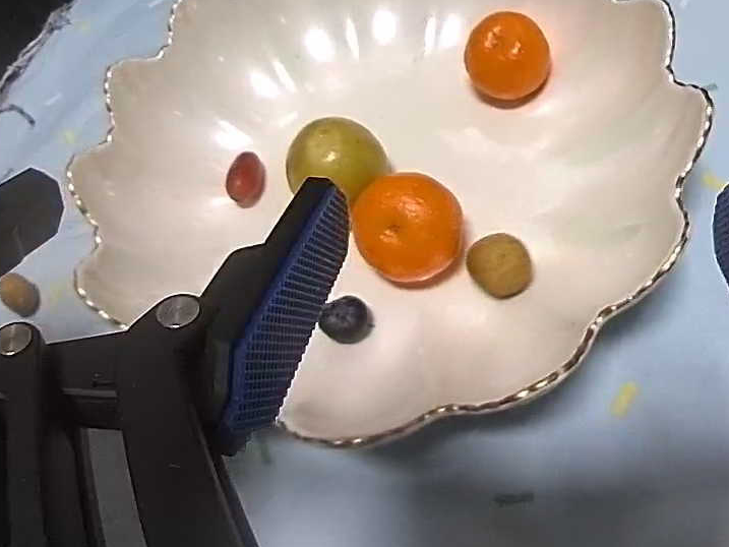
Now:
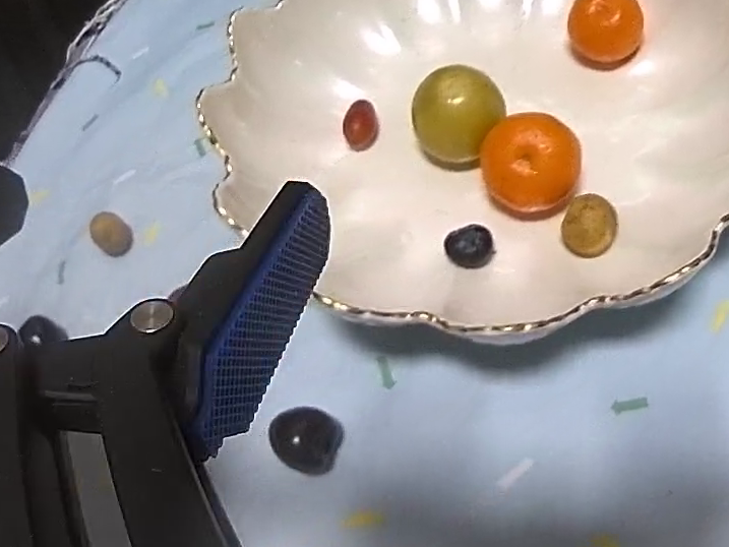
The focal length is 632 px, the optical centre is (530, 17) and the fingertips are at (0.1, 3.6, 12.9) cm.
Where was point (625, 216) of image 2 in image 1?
[537, 268]
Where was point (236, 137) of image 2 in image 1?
[109, 204]
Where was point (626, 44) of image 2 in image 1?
[529, 78]
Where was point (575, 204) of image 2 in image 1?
[481, 254]
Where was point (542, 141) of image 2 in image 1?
[412, 208]
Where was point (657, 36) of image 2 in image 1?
[565, 66]
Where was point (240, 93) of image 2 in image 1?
[115, 153]
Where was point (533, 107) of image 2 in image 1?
[414, 161]
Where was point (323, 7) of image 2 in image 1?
[207, 51]
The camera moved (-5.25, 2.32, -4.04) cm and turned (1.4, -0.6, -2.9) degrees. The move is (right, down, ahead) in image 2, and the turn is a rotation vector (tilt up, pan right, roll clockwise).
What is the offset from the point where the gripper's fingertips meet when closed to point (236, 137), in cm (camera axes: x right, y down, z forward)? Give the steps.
In image 1: (109, 204)
Lens distortion: too large to triangulate
Estimated depth ≈ 26.7 cm
Right of the camera ≈ -13.7 cm
Down from the camera ≈ 5.6 cm
From the fingertips = (right, down, depth) − fingertips = (-13.7, 5.6, 26.7) − (0.1, 3.6, 12.9) = (-13.8, 2.0, 13.8) cm
Between the fingers? no
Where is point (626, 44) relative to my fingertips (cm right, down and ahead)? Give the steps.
In image 1: (529, 78)
Lens distortion: small
Without the rotation = (529, 78) rotated by (-1.4, 0.6, 2.9) degrees = (532, 94)
Shift in x = 532 − 626 = -94 px
Pixels from centre = 532 − 530 = 2 px
Depth = (focal length × move right − pixels from centre × move ahead) ÷ shift = (632 × (-5.25) − 2 × (-4.04)) ÷ (-94) = (-3318 − (-8.08)) ÷ (-94) = -3309.92 ÷ (-94) = 35.2 cm
Right of the camera = (x − centre x) × depth ÷ focal length = (626 − 530) × 35.2 ÷ 632 = 5.3 cm
Down from the camera = (y − centre y) × depth ÷ focal length = (44 − 17) × 35.2 ÷ 632 = 1.5 cm
From the fingertips = (right, down, depth) − fingertips = (5.3, 1.5, 35.2) − (0.1, 3.6, 12.9) = (5.2, -2.1, 22.3) cm
Between the fingers? no
